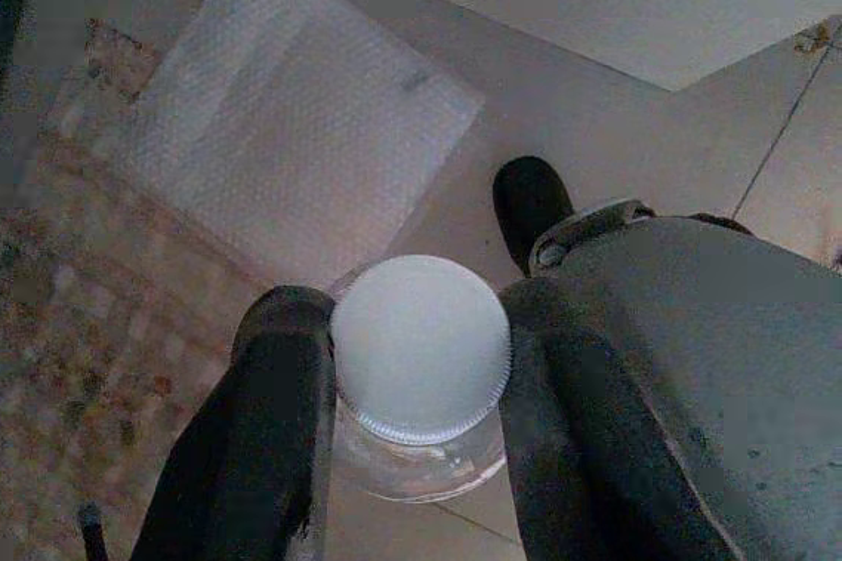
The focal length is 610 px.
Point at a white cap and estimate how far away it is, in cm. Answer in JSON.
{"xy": [419, 323], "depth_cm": 9.0}
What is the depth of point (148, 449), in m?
0.704
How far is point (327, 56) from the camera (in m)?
0.594
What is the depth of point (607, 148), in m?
0.584
